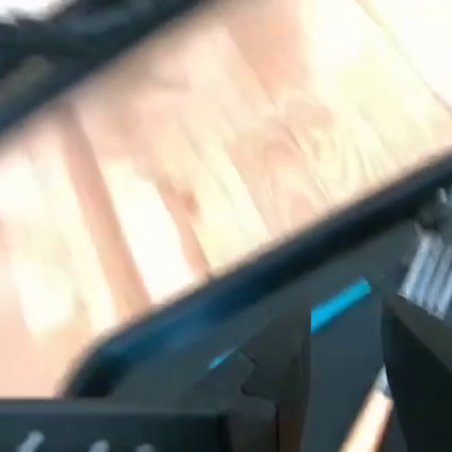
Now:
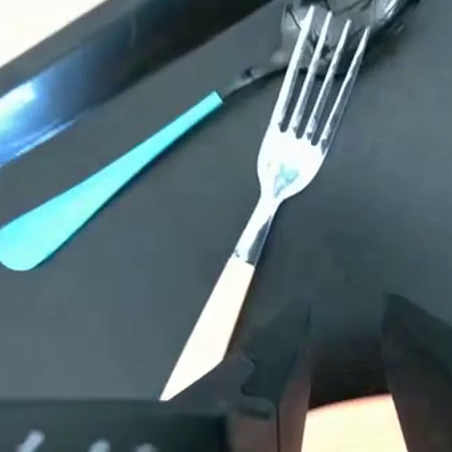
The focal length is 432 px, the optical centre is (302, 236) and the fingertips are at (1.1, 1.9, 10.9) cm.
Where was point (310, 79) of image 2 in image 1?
[427, 275]
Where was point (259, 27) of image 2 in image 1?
[395, 242]
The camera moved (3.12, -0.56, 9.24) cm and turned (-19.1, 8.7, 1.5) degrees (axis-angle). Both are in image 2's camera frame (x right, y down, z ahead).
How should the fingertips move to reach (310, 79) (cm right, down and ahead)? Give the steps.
Same point in image 1: (427, 275)
Lens distortion: small
With the camera's turn undone = (427, 275) rotated by (19.1, -8.7, -1.5) degrees = (359, 127)
Disparity in x = 359 - 310 = 49 px
Pixels from centre = 359 - 302 = 57 px
Depth = (focal length * move right - pixels from centre * move ahead) / disparity = (432 * 3.12 - 57 * 9.24) / 49 = (1347.84 - 526.68) / 49 = 821.16 / 49 = 16.8 cm
Right of the camera = (x - centre x) * depth / focal length = (310 - 302) * 16.8 / 432 = 0.3 cm
Down from the camera = (y - centre y) * depth / focal length = (79 - 236) * 16.8 / 432 = -6.1 cm
From the fingertips = (right, down, depth) - fingertips = (0.3, -6.1, 16.8) - (1.1, 1.9, 10.9) = (-0.8, -8.0, 5.9) cm
Between the fingers? no
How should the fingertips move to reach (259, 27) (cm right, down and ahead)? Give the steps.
Same point in image 1: (395, 242)
Lens distortion: small
With the camera's turn undone = (395, 242) rotated by (19.1, -8.7, -1.5) degrees = (329, 93)
Disparity in x = 329 - 259 = 70 px
Pixels from centre = 329 - 302 = 27 px
Depth = (focal length * move right - pixels from centre * move ahead) / disparity = (432 * 3.12 - 27 * 9.24) / 70 = (1347.84 - 249.48) / 70 = 1098.36 / 70 = 15.7 cm
Right of the camera = (x - centre x) * depth / focal length = (259 - 302) * 15.7 / 432 = -1.6 cm
Down from the camera = (y - centre y) * depth / focal length = (27 - 236) * 15.7 / 432 = -7.6 cm
From the fingertips = (right, down, depth) - fingertips = (-1.6, -7.6, 15.7) - (1.1, 1.9, 10.9) = (-2.7, -9.5, 4.8) cm
Between the fingers? no
